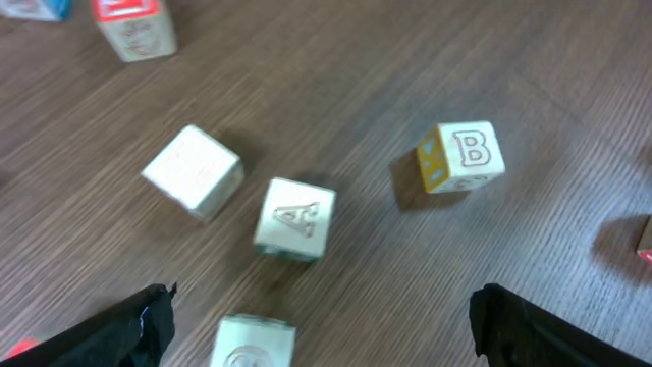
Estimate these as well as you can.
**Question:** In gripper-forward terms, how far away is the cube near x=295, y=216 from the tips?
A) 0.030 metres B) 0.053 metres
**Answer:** B) 0.053 metres

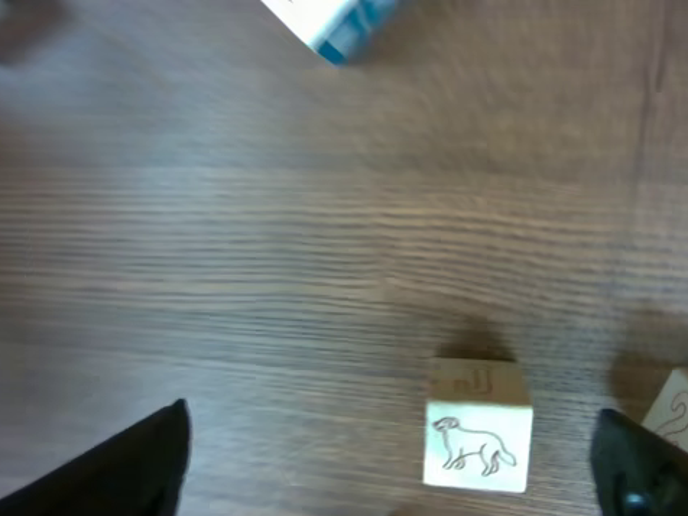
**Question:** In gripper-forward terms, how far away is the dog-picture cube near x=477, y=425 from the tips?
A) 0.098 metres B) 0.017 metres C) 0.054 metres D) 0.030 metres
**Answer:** D) 0.030 metres

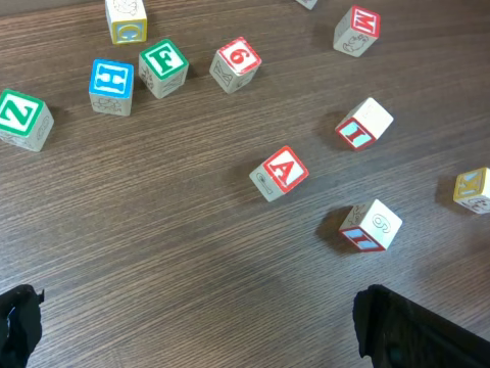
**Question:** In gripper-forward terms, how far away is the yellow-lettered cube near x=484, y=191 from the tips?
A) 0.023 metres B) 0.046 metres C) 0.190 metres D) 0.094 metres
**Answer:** C) 0.190 metres

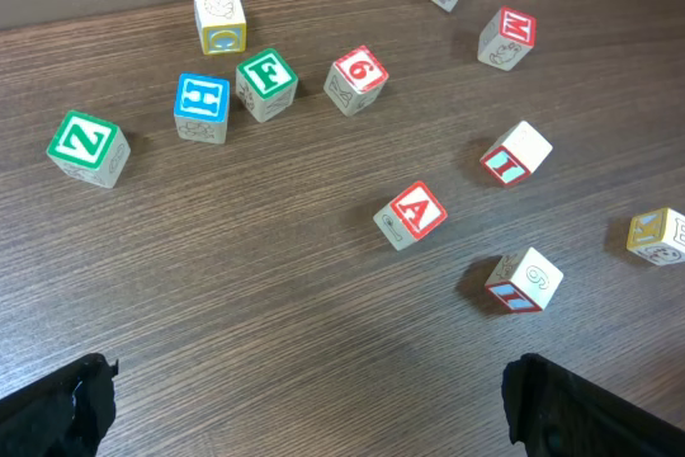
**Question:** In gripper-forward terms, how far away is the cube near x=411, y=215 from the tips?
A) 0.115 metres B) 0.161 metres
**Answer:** B) 0.161 metres

